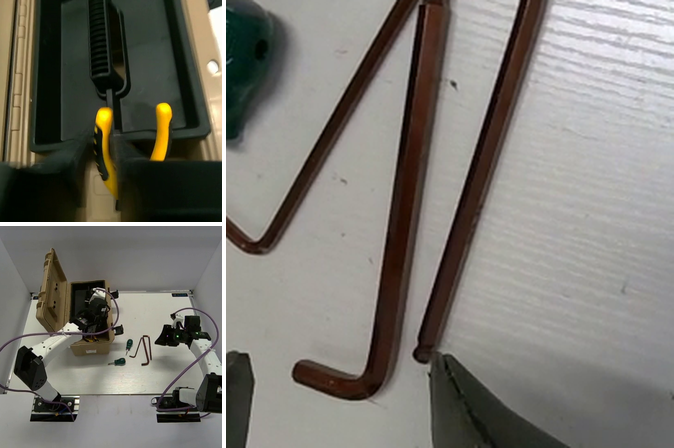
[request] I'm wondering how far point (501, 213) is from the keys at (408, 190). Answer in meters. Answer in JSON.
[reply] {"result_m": 0.038}
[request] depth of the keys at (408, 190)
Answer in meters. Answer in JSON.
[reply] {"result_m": 0.256}
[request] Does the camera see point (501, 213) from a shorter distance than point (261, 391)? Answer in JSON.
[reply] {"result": true}
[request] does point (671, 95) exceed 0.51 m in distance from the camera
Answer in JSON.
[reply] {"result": false}
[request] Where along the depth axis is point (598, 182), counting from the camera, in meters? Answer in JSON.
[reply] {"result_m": 0.236}
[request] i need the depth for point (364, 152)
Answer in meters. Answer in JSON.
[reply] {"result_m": 0.269}
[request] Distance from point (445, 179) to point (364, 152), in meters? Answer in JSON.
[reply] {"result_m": 0.038}
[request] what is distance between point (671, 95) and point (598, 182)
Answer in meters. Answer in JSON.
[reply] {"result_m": 0.036}
